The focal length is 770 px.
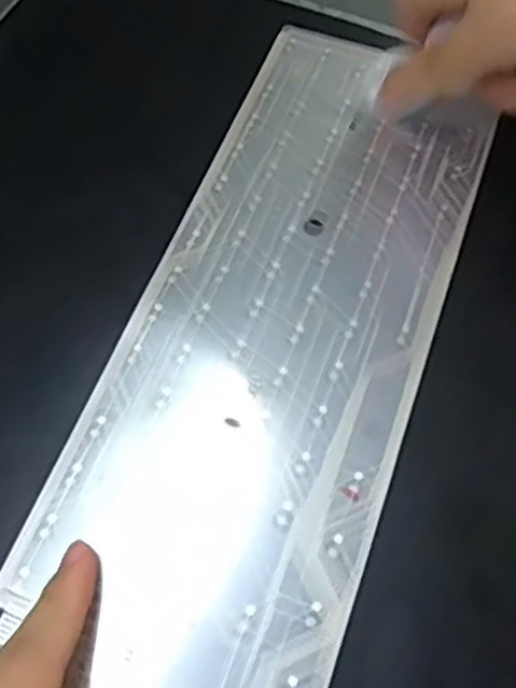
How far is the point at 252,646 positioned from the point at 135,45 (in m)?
0.27

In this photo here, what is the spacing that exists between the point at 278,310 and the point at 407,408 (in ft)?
0.20

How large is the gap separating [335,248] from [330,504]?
0.10 metres

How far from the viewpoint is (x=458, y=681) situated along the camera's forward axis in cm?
24.4

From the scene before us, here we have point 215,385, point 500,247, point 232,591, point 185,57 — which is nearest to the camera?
point 232,591

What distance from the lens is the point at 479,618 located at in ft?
0.82

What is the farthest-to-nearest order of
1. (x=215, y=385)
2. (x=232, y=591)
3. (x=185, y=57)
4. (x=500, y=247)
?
(x=185, y=57)
(x=500, y=247)
(x=215, y=385)
(x=232, y=591)

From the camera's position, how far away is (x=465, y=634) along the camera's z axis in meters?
0.25

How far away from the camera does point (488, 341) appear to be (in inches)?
11.79

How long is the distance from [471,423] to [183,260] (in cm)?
12.8

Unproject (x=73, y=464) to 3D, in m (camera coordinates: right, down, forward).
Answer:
(-0.065, 0.042, 0.276)

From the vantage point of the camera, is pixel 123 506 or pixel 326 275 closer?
pixel 123 506

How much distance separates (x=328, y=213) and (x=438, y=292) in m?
0.06

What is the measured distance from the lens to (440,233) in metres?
0.32

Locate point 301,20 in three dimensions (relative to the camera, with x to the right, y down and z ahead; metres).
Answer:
(0.022, -0.161, 0.371)

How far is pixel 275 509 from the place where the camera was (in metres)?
0.27

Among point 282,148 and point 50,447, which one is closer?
point 50,447

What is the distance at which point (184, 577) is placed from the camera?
260 millimetres

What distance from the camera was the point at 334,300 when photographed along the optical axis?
303mm

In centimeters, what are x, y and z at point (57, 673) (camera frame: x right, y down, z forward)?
(-5.7, 9.3, 22.6)

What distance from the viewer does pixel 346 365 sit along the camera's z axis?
291mm

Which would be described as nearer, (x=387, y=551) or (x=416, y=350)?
(x=387, y=551)

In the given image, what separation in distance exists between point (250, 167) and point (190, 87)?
2.10 inches
